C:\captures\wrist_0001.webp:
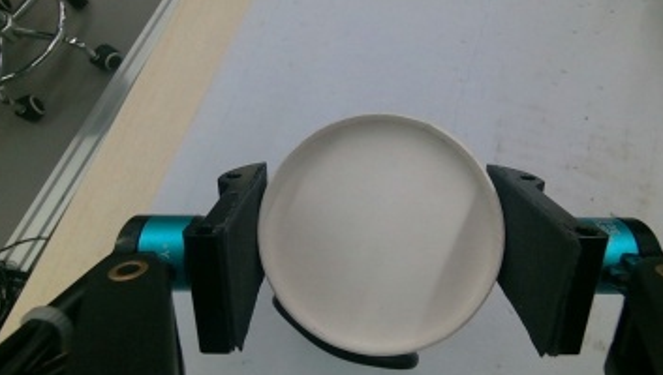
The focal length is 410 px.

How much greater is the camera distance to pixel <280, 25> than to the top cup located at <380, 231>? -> 263 mm.
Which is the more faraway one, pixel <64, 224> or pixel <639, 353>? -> Pixel <64, 224>.
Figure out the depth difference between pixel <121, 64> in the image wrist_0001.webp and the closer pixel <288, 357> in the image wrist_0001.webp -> 824 mm.
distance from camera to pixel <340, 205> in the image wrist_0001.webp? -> 97 mm.
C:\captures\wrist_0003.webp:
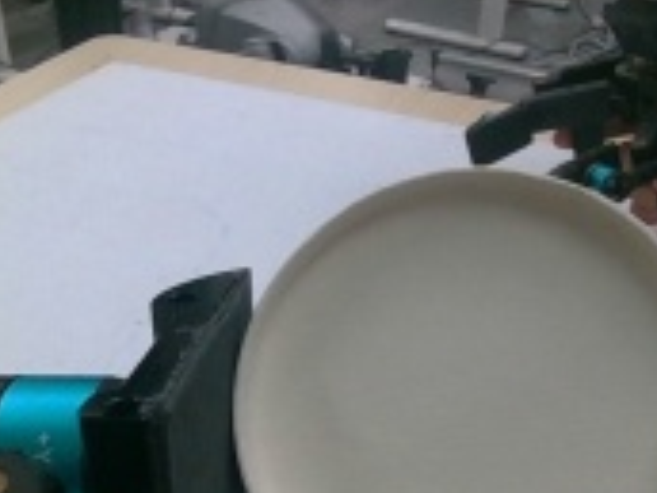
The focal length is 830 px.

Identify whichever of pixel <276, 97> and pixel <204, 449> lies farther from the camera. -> Pixel <276, 97>.
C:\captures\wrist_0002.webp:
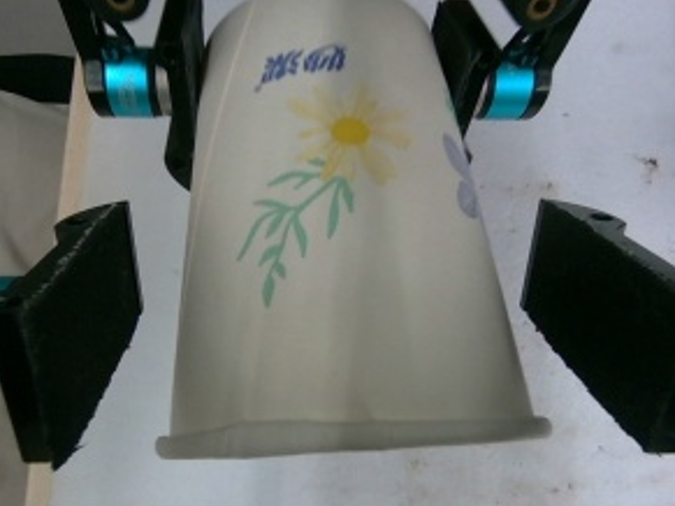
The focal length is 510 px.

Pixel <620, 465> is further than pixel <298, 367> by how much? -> 147 mm.
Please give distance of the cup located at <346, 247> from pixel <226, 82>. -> 44 mm.
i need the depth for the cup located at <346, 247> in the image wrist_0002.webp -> 67 mm.
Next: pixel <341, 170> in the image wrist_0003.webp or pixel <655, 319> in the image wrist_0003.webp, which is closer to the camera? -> Pixel <655, 319> in the image wrist_0003.webp.
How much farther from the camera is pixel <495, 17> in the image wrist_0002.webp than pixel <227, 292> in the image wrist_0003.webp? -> 156 mm.
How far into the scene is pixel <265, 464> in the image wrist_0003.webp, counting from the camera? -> 92 mm.
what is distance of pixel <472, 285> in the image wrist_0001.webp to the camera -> 91 mm.
